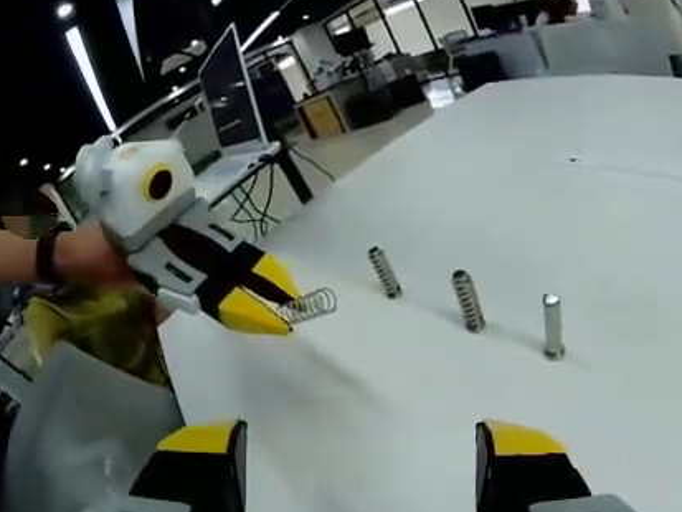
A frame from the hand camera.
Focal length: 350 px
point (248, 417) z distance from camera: 310 millimetres
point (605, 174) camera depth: 353 millimetres
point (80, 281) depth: 261 millimetres
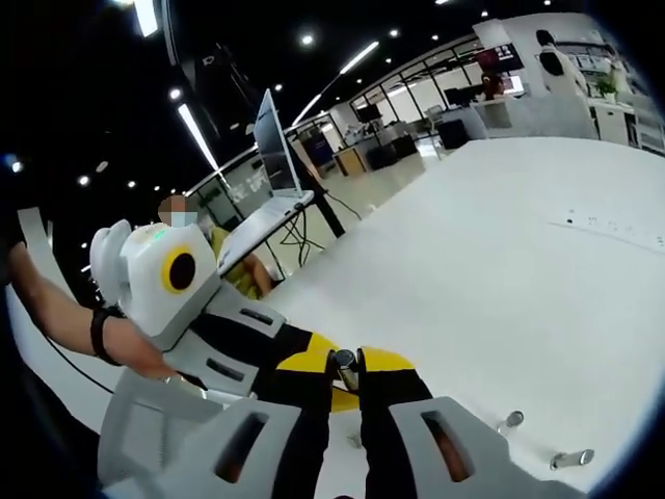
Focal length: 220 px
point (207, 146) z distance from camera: 3679 millimetres
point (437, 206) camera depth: 458 millimetres
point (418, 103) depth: 4280 millimetres
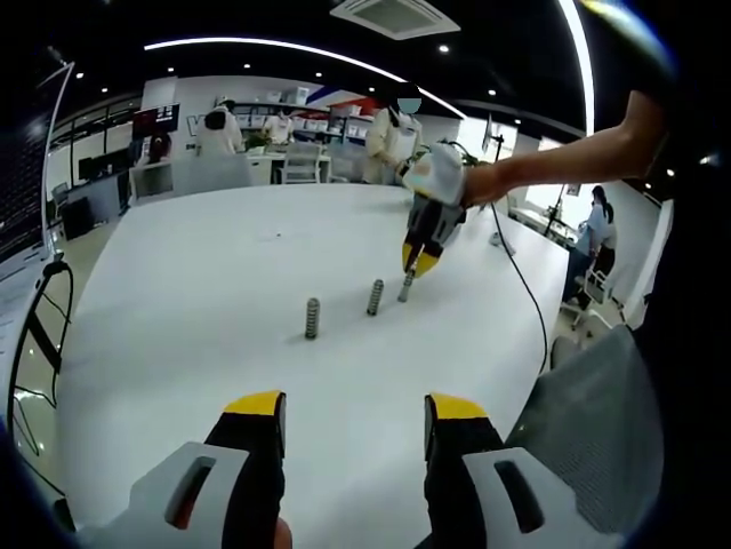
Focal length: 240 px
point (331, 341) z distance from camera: 306 millimetres
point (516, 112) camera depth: 3292 millimetres
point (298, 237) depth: 562 millimetres
